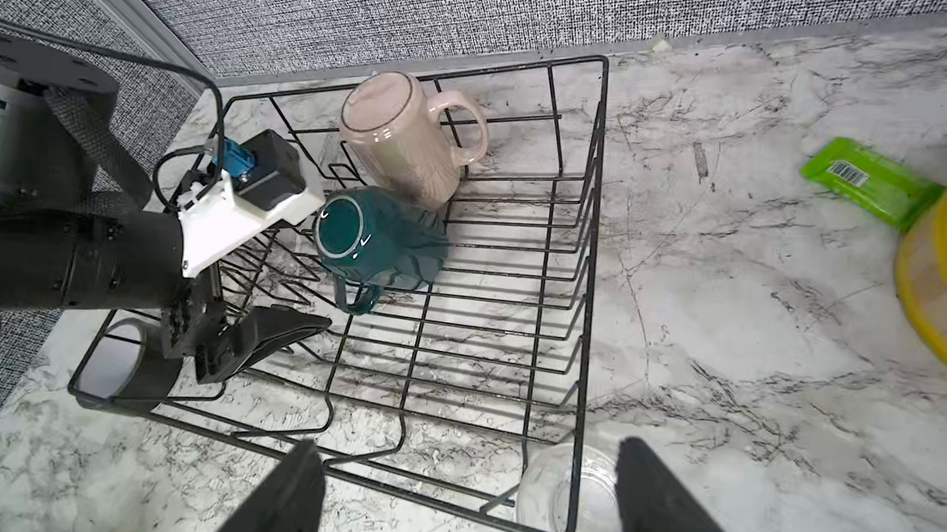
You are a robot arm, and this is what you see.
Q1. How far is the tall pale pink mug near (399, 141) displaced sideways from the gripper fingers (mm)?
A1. 65 mm to the left

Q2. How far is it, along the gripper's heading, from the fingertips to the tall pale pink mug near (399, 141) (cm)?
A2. About 31.9 cm

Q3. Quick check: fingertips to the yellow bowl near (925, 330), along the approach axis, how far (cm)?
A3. About 17.8 cm

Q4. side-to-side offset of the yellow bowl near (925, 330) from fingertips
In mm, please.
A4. 316 mm to the right

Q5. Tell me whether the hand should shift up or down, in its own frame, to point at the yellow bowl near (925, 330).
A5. Down

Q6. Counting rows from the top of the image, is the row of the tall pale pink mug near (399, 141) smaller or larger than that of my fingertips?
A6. Smaller

